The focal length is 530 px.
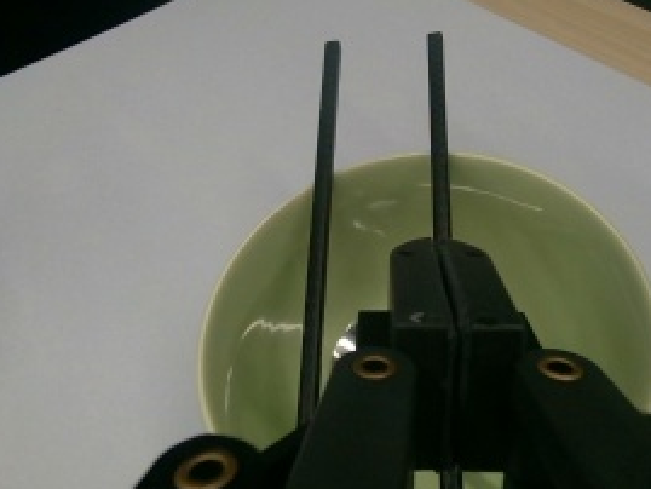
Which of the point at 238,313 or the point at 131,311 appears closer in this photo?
the point at 238,313

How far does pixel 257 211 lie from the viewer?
27.3cm

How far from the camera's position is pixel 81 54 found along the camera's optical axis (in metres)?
0.406

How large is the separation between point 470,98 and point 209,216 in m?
0.160

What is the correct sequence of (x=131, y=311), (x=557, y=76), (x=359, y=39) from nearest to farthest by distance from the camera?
(x=131, y=311) < (x=557, y=76) < (x=359, y=39)

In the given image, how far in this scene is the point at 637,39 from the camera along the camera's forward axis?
0.333 meters

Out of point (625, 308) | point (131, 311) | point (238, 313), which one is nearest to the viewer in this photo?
point (625, 308)

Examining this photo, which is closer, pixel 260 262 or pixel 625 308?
pixel 625 308

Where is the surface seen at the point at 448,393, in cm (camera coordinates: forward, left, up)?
(7.6, -1.8, -2.2)

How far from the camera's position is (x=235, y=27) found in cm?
38.9

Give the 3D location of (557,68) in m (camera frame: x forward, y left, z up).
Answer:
(0.297, -0.137, 0.104)

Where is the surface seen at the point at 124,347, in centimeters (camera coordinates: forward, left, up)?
(23.9, 8.6, -4.5)

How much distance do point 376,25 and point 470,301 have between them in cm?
32.2

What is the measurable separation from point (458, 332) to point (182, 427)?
0.164 meters

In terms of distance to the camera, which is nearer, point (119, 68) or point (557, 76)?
point (557, 76)

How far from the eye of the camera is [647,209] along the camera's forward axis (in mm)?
226

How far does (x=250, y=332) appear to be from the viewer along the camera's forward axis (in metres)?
0.168

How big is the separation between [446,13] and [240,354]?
0.957 feet

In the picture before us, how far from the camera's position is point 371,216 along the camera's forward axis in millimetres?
187

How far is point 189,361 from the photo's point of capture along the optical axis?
227 millimetres

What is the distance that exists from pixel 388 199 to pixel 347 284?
35 millimetres

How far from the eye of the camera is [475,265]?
0.299ft

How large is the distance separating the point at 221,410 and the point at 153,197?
0.181m
